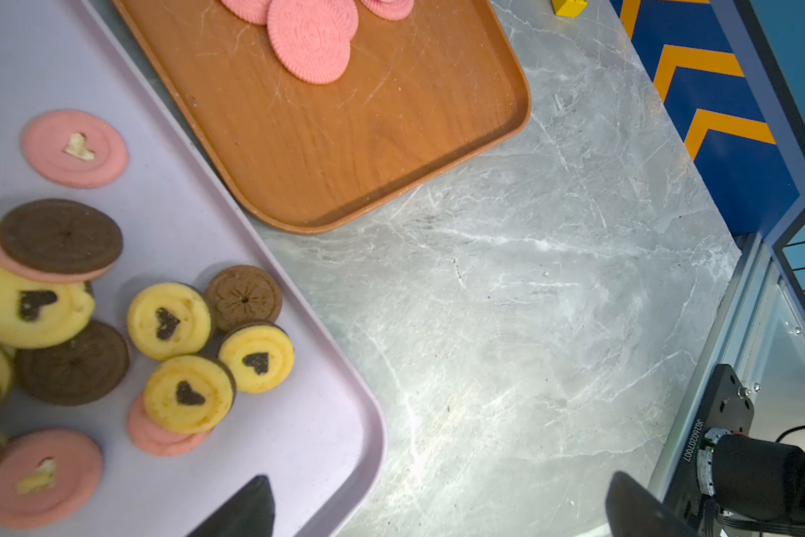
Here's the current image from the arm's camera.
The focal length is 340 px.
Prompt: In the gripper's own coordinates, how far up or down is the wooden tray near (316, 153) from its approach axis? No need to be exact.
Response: 0.07 m up

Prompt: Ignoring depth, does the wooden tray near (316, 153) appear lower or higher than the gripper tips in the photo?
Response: higher

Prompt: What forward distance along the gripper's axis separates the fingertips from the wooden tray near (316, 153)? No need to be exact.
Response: approx. 0.14 m

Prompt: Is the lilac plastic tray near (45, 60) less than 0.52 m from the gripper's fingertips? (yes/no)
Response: yes

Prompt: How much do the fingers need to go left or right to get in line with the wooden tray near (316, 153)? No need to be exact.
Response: 0.07 m left

